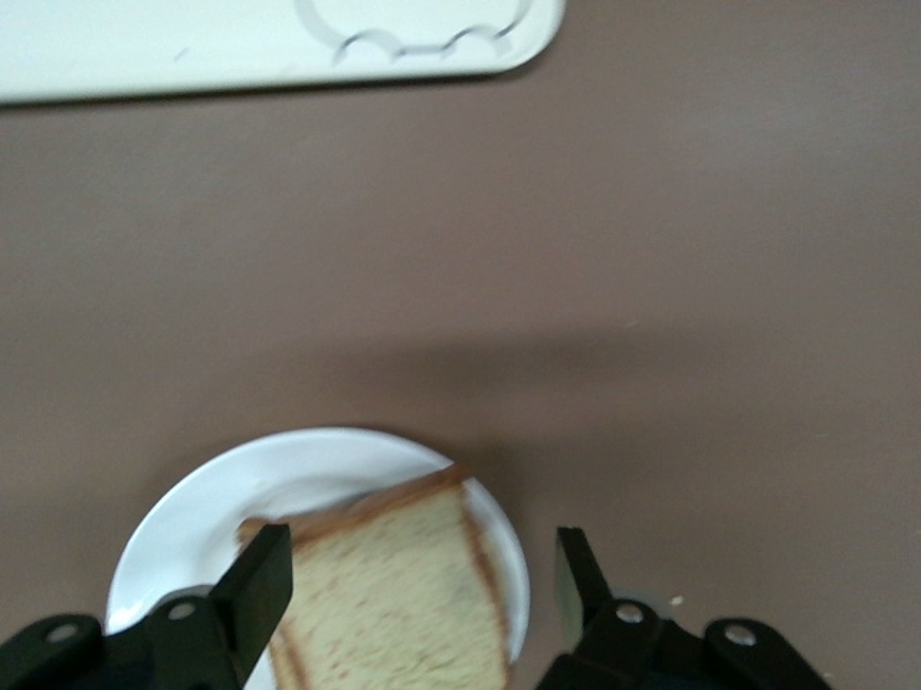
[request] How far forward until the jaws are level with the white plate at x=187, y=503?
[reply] 12.3 centimetres.
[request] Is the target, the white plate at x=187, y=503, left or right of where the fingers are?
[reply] Left.
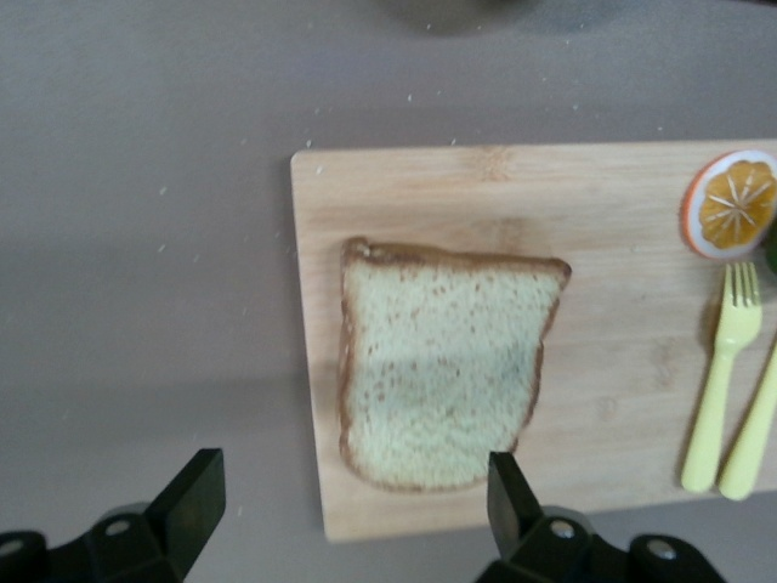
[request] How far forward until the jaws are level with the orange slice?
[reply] 9.5 centimetres.
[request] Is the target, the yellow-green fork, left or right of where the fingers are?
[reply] Right.
